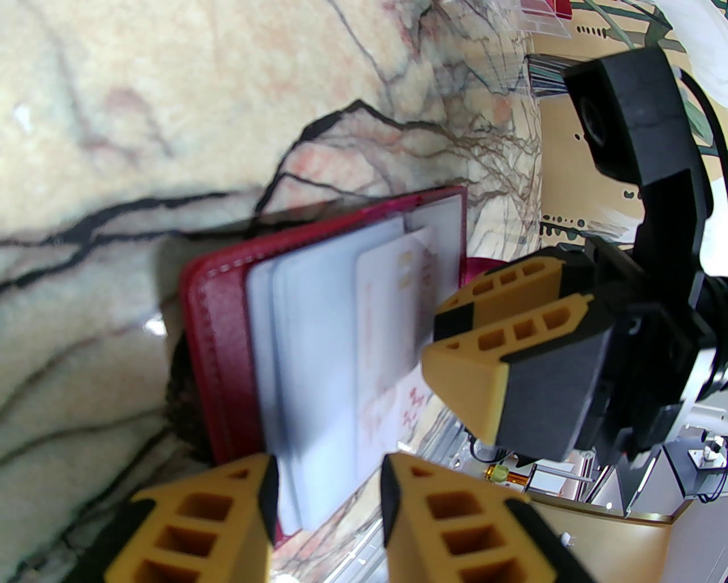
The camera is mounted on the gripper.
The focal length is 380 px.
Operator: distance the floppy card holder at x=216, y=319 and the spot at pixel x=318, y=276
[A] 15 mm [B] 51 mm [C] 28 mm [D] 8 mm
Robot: [C]
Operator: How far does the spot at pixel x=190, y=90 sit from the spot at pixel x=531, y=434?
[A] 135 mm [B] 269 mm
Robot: [A]
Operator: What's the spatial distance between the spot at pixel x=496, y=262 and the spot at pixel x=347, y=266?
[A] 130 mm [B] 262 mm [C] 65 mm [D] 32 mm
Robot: [A]
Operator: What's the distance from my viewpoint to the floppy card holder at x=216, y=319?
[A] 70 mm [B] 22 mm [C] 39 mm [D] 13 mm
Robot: [A]
